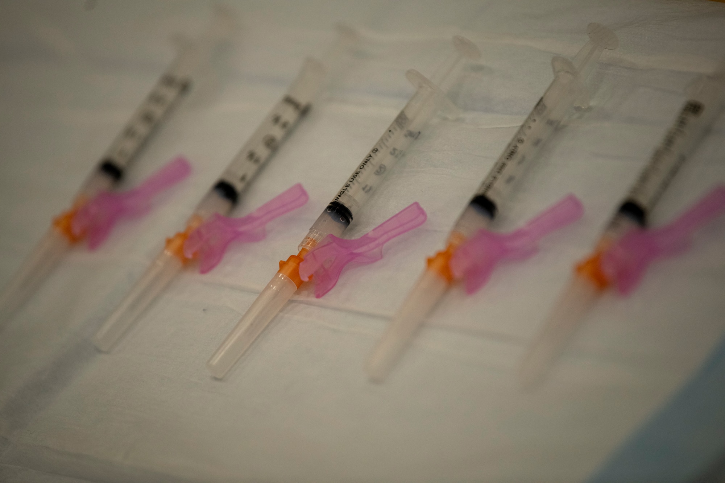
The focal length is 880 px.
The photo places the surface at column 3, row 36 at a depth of 358mm.
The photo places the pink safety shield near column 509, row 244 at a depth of 231mm.
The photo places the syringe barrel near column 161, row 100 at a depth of 320mm.
